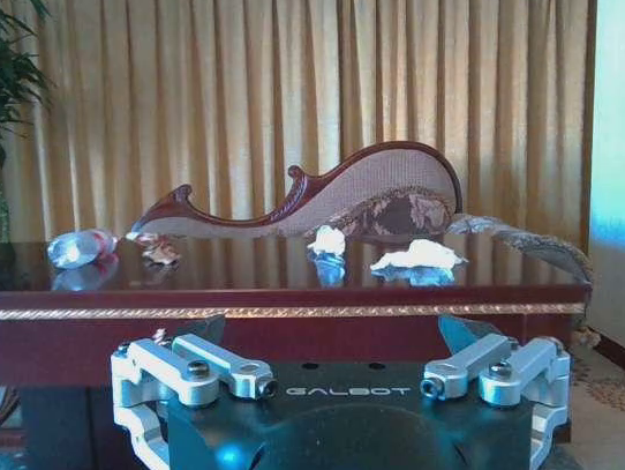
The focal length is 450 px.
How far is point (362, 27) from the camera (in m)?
2.671
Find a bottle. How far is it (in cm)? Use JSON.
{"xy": [74, 250], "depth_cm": 78.5}
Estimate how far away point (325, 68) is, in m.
2.662
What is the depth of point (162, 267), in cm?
80.0
